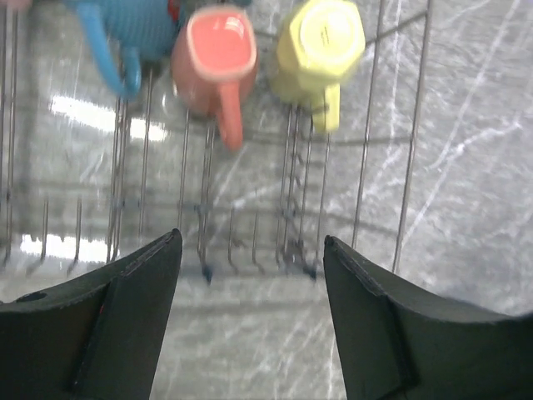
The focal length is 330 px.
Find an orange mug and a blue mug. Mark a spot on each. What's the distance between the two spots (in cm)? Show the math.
Orange mug: at (215, 58), depth ≈ 23.6 cm
Blue mug: at (145, 27), depth ≈ 25.5 cm
Offset across the image ≈ 6.8 cm
Depth offset = 25.5 − 23.6 = 1.9 cm
Total distance = √(offset across the image² + depth offset²) = √(6.8² + 1.9²) = 7.1 cm
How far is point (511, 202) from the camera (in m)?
0.585
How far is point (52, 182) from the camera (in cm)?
33.7
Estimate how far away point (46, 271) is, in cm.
34.4
